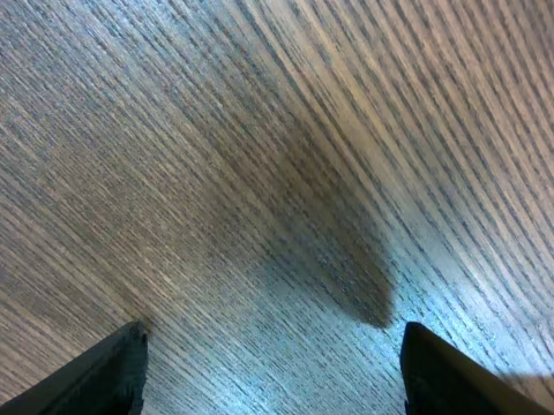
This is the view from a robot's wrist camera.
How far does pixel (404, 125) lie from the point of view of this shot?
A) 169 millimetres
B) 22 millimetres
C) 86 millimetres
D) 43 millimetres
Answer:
C
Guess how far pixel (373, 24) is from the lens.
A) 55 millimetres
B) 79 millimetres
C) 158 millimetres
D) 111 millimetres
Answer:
B
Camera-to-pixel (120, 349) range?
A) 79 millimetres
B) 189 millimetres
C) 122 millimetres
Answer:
A
